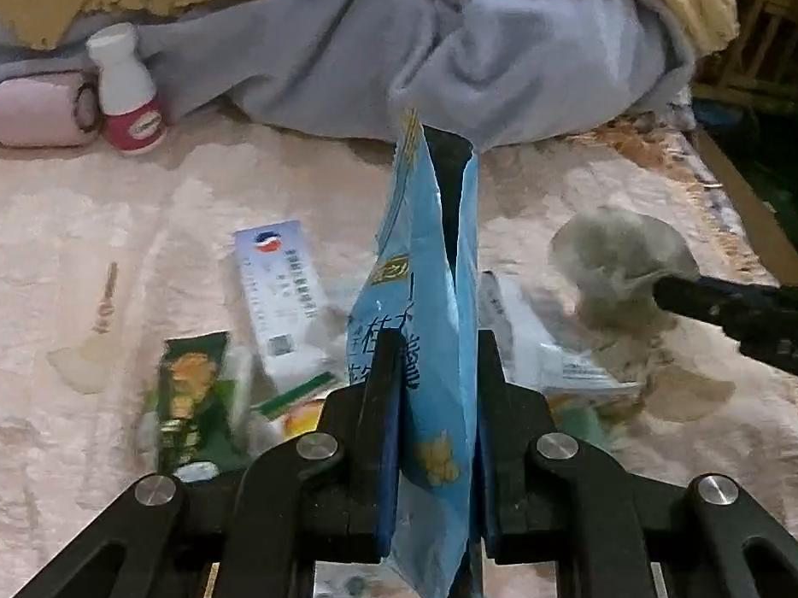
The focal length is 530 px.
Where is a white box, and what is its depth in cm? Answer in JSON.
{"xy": [278, 296], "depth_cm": 30.5}
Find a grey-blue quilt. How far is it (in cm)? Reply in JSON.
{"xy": [526, 66], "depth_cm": 33.3}
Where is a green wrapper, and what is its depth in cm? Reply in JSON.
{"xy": [193, 399], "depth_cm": 22.7}
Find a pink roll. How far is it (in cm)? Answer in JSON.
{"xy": [31, 108], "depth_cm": 35.9}
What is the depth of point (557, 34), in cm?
33.2
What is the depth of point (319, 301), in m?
0.31
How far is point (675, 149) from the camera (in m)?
0.42
